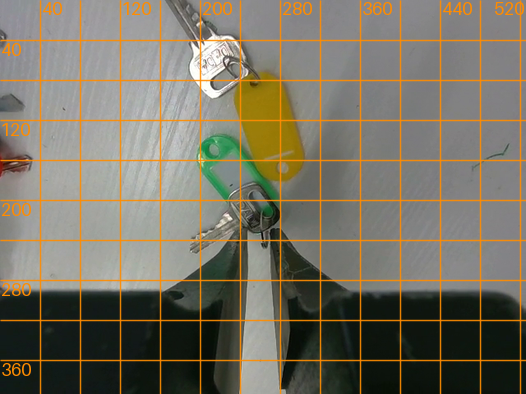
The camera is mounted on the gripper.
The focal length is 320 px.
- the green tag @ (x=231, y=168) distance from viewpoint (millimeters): 150
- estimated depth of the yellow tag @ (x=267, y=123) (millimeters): 140
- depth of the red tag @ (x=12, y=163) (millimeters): 158
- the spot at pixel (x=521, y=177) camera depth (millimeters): 140
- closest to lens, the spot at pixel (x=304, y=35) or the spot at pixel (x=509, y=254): spot at pixel (x=304, y=35)
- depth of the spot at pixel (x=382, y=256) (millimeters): 159
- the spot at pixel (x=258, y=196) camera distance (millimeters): 151
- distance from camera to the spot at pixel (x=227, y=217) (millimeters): 158
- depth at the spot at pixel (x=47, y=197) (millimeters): 165
